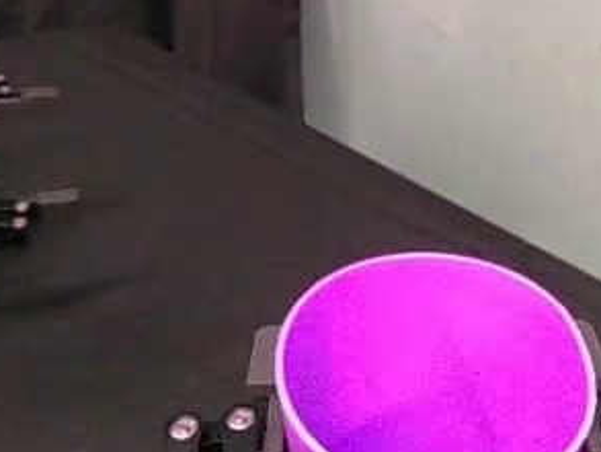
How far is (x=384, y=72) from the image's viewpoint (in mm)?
988

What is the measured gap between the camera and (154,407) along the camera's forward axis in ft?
1.363

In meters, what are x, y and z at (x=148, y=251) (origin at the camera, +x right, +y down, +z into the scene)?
(-0.095, 0.015, 0.530)

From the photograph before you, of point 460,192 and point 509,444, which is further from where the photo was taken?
point 460,192

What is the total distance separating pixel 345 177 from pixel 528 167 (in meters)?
0.323

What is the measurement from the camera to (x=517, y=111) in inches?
32.93

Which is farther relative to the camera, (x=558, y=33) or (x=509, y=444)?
(x=558, y=33)

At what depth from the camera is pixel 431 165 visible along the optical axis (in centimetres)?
97.6

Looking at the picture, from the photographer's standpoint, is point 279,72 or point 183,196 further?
point 279,72

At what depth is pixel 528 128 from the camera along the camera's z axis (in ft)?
2.735

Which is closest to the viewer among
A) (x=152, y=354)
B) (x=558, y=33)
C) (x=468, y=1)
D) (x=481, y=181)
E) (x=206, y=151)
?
(x=152, y=354)

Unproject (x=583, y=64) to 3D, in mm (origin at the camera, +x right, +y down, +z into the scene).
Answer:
(274, -156, 751)

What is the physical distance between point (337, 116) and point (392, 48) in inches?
6.40

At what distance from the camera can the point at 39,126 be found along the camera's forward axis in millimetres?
680

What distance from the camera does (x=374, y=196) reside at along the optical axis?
58.5 cm

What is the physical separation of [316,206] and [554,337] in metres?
0.410

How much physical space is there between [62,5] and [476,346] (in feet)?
2.590

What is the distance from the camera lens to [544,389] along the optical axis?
0.175 metres

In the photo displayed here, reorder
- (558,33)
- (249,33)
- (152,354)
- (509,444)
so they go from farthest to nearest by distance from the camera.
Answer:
(249,33) → (558,33) → (152,354) → (509,444)

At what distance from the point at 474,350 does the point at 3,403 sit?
30.4 centimetres

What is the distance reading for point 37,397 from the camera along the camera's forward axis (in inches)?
16.63

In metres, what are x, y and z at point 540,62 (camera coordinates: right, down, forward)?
(0.244, -0.165, 0.791)

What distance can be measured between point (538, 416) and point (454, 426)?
0.025 m
